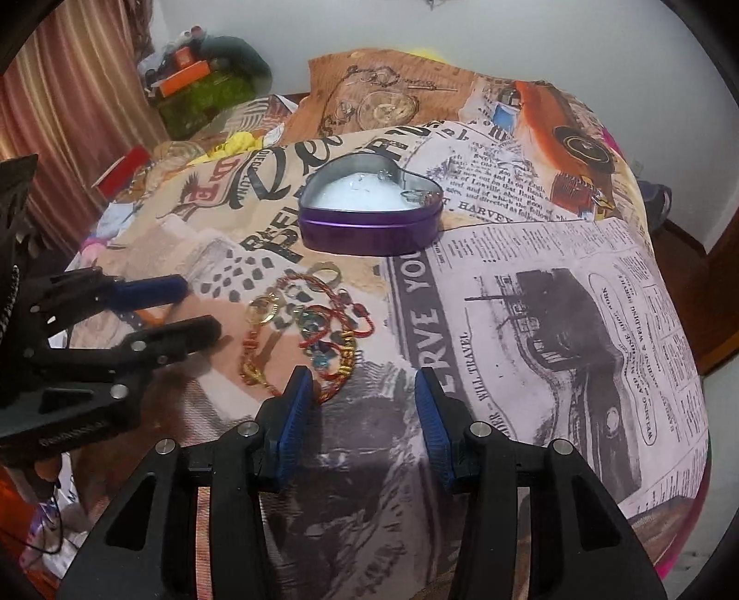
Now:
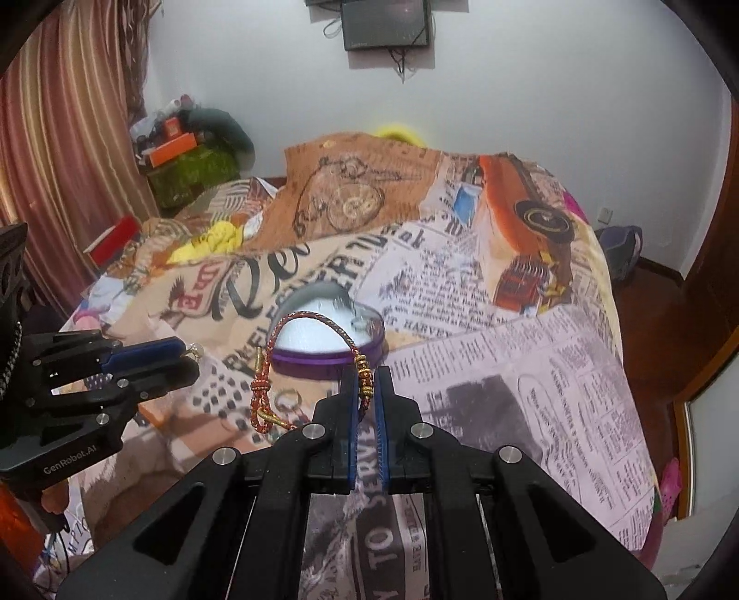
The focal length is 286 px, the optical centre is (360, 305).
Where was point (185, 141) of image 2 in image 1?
[197, 69]
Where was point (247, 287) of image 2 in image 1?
[271, 173]
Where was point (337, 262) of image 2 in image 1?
[378, 144]
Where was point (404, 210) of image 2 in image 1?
[442, 114]
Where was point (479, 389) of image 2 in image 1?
[550, 279]
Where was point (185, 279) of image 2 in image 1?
[200, 174]
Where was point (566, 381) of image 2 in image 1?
[633, 288]
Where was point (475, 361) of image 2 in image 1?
[541, 250]
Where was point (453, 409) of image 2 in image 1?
[526, 296]
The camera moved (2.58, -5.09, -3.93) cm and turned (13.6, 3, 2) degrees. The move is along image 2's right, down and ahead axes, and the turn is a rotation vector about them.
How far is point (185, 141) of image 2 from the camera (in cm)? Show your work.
Same point in image 1: (197, 69)
Lens distortion: too large to triangulate
Estimated depth ≈ 112.8 cm
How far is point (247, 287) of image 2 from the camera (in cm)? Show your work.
Same point in image 1: (271, 173)
Lens distortion: too large to triangulate
Estimated depth ≈ 34.9 cm
